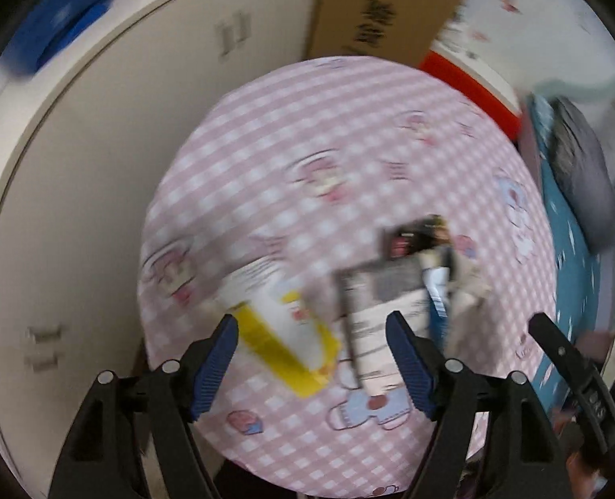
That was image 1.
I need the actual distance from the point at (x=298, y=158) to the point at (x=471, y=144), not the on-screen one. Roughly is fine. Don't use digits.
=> Two hundred thirty-nine millimetres.
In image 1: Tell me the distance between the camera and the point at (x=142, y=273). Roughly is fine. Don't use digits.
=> One hundred seventy-five millimetres.
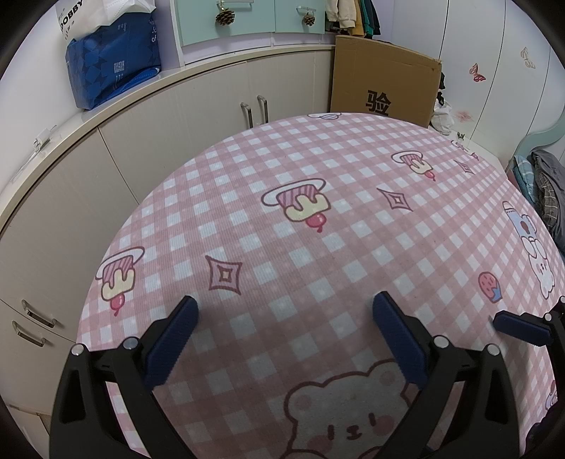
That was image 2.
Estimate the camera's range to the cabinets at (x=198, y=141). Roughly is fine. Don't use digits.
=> Four hundred twenty-seven millimetres.
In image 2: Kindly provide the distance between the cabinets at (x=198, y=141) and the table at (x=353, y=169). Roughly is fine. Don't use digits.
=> Three hundred eighty-three millimetres.
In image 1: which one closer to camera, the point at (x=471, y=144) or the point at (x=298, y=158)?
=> The point at (x=298, y=158).
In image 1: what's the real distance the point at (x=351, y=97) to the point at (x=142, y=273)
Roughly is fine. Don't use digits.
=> Two hundred seventy-three millimetres.
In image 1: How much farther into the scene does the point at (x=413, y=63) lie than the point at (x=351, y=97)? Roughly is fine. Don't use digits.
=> Four hundred fifty-seven millimetres.
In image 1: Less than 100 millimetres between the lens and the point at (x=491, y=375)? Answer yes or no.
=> No.
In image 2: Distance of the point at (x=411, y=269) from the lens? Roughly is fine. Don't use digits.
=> One hundred twenty-five millimetres.
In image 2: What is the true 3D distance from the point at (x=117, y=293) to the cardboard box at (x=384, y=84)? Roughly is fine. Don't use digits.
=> Nine hundred sixty-two millimetres.
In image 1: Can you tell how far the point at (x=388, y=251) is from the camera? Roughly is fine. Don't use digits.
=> Two hundred ten millimetres.
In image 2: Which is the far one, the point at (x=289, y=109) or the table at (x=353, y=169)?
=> The point at (x=289, y=109).
